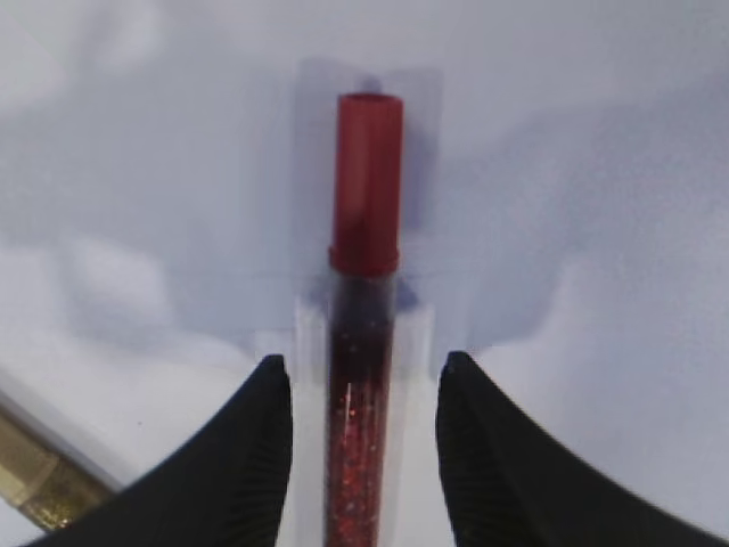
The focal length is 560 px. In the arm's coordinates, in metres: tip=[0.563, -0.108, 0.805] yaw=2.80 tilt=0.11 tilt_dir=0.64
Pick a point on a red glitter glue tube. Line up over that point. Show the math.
Red glitter glue tube: pixel (362, 253)
Going straight down, the gripper lands at: (361, 368)
Error right in the image ≈ 0.000 m
Error up in the image ≈ 0.030 m
Image right, in the arm's axes = (cos(yaw), sin(yaw)) = (cos(2.80), sin(2.80)) = (-0.942, 0.335)
Image up, in the arm's axes = (-sin(yaw), cos(yaw)) = (-0.335, -0.942)
Move = error right × image right + error up × image up = 0.000 × (-0.942, 0.335) + 0.030 × (-0.335, -0.942) = (-0.010, -0.028) m
Target = tip + move = (0.563, -0.108) + (-0.010, -0.028) = (0.553, -0.136) m
Length of the move = √((-0.010)² + (-0.028)²) = 0.030 m
Lined up to begin with (within 0.02 m)? 0.030 ≥ 0.02, so no
